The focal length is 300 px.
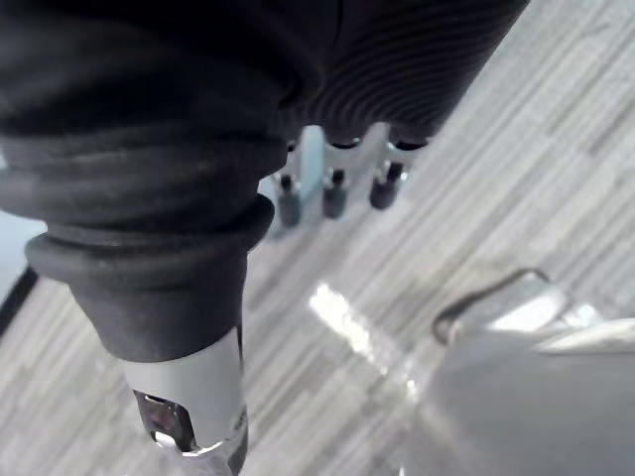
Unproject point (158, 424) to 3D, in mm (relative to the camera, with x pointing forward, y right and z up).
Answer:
(82, -41, -48)

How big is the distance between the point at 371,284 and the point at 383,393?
20.1 cm

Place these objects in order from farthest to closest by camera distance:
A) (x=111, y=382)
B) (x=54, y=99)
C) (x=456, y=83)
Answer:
(x=111, y=382) → (x=456, y=83) → (x=54, y=99)

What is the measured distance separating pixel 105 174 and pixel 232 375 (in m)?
0.062

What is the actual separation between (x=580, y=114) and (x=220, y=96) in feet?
2.279

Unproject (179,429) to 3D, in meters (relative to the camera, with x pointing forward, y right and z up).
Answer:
(0.082, -0.036, -0.050)

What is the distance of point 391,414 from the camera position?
542 mm

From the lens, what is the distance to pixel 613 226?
471mm

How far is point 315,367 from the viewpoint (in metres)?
0.593

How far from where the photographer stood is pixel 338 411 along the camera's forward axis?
57.1 centimetres

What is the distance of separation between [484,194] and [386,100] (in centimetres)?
55.4

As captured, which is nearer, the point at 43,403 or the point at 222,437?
the point at 222,437

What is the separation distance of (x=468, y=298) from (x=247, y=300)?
43.9cm

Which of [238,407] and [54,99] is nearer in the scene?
[54,99]

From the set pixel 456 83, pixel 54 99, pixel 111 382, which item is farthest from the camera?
pixel 111 382

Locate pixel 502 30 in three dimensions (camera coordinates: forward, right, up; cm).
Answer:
(6.6, 4.4, 5.0)

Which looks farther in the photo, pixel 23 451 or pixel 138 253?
pixel 23 451

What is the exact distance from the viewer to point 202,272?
6.1 centimetres

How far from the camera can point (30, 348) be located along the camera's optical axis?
873 millimetres

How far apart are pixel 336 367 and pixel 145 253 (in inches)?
22.77

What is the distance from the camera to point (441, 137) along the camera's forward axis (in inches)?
22.27

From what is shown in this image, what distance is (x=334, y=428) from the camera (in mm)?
570

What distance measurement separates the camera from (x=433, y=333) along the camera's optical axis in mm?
536
